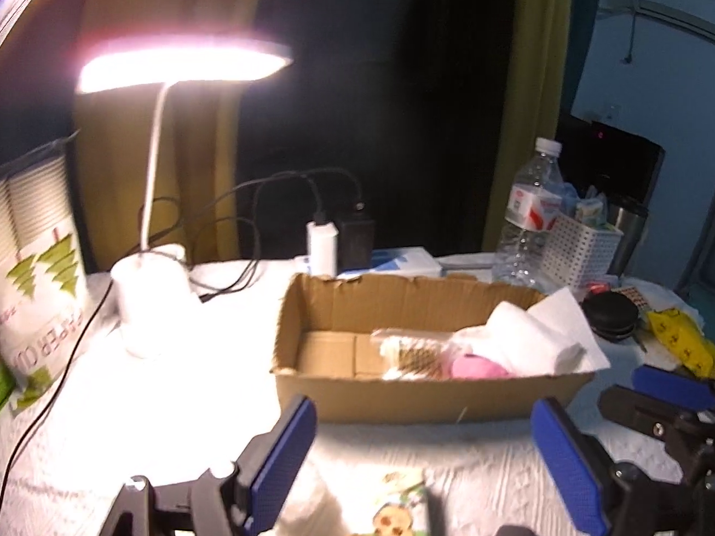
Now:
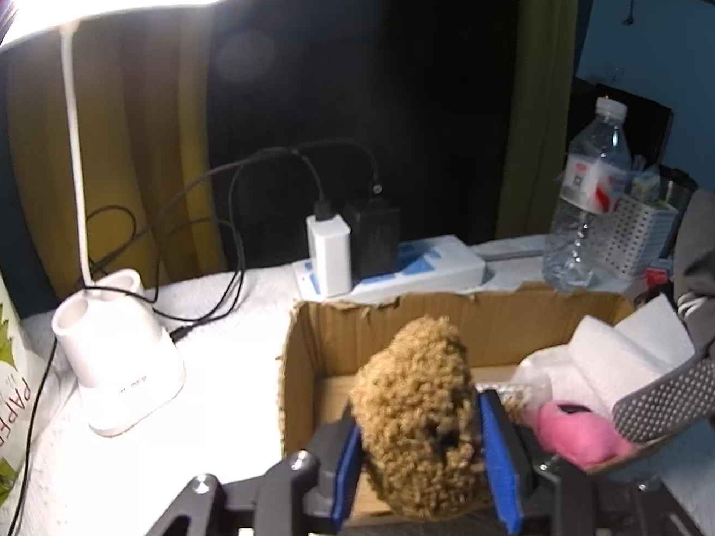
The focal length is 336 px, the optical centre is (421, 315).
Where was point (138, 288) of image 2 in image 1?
[182, 257]
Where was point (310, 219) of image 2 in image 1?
[310, 224]
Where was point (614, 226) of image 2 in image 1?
[561, 245]
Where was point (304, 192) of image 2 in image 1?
[309, 208]
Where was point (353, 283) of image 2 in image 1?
[337, 272]
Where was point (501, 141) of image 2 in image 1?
[489, 173]
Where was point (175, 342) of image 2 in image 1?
[202, 302]
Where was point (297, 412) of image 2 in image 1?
[286, 337]
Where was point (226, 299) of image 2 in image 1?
[243, 278]
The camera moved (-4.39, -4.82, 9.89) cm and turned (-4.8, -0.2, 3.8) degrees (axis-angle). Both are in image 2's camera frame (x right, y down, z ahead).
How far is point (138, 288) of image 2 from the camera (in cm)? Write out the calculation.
Match in image 1: (182, 257)
Lens distortion: too large to triangulate
Estimated depth ≈ 18.9 cm
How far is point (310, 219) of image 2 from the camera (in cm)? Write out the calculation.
Match in image 1: (310, 224)
Lens distortion: too large to triangulate
Estimated depth ≈ 26.4 cm
